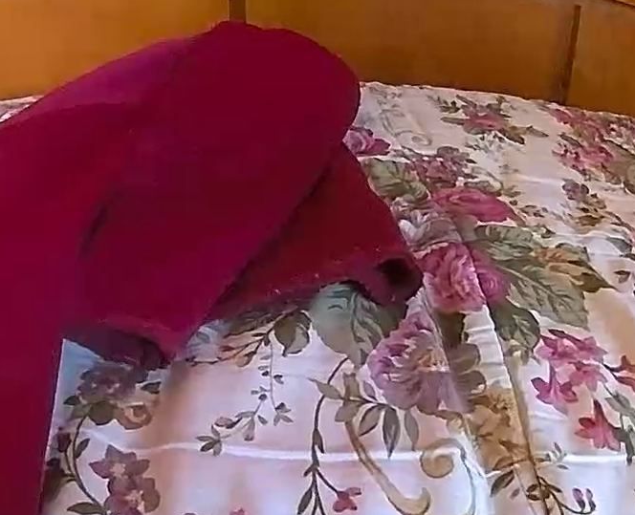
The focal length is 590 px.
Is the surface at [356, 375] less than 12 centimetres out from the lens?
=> no
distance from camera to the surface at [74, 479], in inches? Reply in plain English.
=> The range from the camera to the surface at [74, 479] is 6.3 inches.
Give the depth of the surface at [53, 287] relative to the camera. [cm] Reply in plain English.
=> The distance from the camera to the surface at [53, 287] is 20.0 centimetres.
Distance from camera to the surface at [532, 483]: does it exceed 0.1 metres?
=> yes
